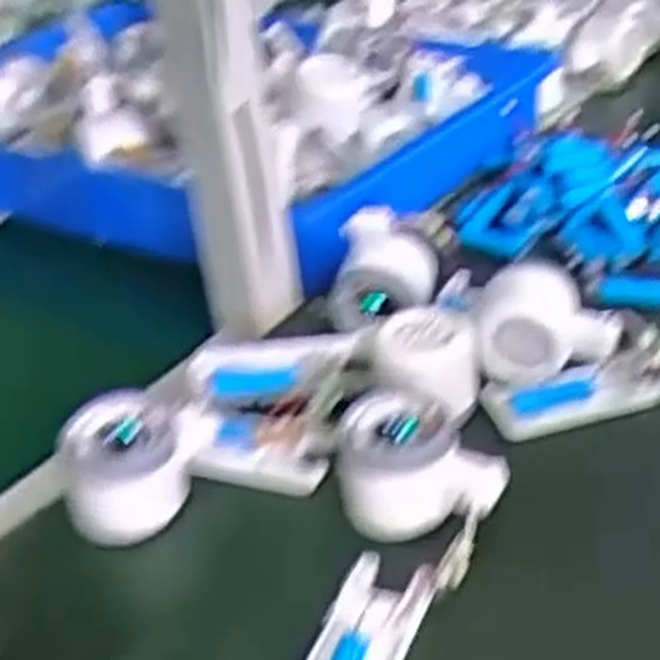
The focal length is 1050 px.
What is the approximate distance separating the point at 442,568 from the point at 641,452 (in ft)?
0.55

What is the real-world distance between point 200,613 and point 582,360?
26.3cm

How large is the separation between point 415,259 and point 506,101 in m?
0.23

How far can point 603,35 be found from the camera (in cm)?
100.0

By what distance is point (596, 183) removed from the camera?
0.80 metres

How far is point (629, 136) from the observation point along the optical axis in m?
0.83

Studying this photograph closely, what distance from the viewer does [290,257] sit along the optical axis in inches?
27.46

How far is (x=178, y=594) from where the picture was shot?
555mm

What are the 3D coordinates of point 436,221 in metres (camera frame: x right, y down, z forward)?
(0.067, -0.068, 0.665)

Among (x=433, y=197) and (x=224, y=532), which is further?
(x=433, y=197)

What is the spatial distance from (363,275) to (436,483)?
18.0cm

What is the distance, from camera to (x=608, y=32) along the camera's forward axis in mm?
1013

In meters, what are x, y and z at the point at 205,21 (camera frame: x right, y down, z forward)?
(-0.074, -0.184, 0.641)

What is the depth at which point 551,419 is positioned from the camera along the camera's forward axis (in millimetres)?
593

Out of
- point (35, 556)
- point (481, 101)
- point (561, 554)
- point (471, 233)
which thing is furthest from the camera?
point (481, 101)

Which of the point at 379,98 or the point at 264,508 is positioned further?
the point at 379,98

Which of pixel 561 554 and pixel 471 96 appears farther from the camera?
pixel 471 96

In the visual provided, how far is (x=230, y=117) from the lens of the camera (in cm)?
62.2

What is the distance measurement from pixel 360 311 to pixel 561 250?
17.1 cm

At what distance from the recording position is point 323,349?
24.39 inches

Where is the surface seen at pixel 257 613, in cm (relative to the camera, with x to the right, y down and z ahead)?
(-3.8, 15.1, 55.7)

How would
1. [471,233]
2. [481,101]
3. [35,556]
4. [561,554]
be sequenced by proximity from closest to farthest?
[35,556] → [561,554] → [471,233] → [481,101]

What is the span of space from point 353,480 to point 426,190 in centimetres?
33.3
